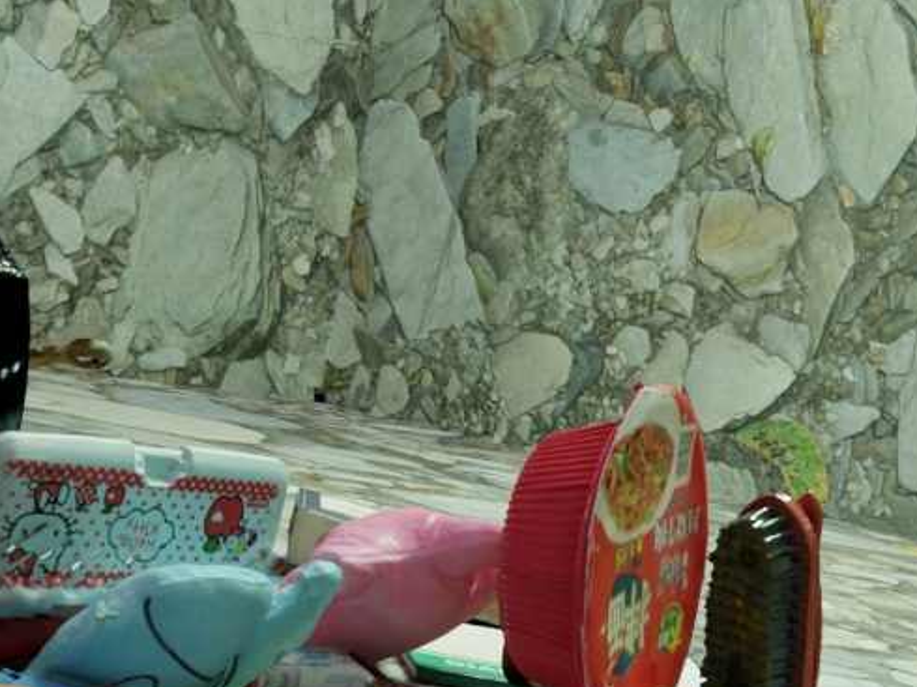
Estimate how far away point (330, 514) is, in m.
1.246
